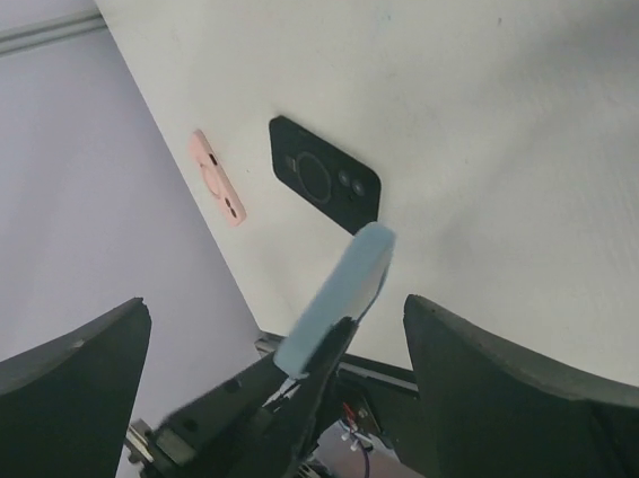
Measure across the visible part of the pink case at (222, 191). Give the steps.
Actual size ≈ 15.1 cm
Opposite edges: (192, 134), (239, 224)
Size in pixels = √((239 − 192)² + (224 − 134)²) = 102 px
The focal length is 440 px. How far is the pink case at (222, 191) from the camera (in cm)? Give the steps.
Distance from the camera = focal length × actual size ÷ size in pixels = 440 × 15.1 ÷ 102 = 65.1 cm
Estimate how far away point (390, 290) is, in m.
0.424
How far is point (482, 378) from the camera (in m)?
0.091
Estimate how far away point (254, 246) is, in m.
0.683
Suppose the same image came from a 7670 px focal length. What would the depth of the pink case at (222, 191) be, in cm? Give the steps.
Distance from the camera = focal length × actual size ÷ size in pixels = 7670 × 15.1 ÷ 102 = 1135.5 cm
